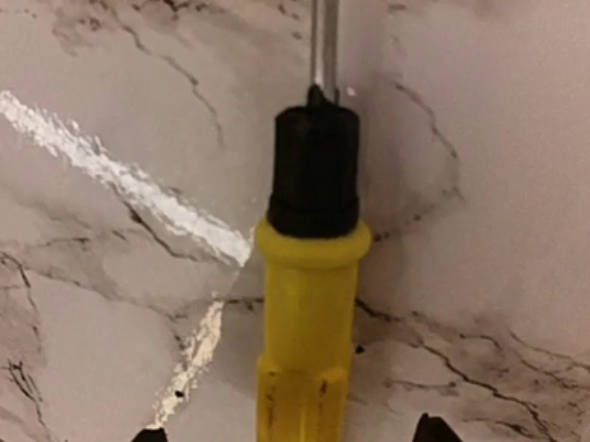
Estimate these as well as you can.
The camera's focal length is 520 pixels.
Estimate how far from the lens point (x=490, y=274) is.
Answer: Its depth is about 93 mm.
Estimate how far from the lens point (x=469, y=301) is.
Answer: Its depth is about 96 mm.
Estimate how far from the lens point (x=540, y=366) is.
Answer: Its depth is about 98 mm.
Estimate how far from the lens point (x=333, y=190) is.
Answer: Its depth is about 79 mm.
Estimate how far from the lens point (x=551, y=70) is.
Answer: Its depth is about 79 mm.
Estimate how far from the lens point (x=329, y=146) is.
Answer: Its depth is about 77 mm.
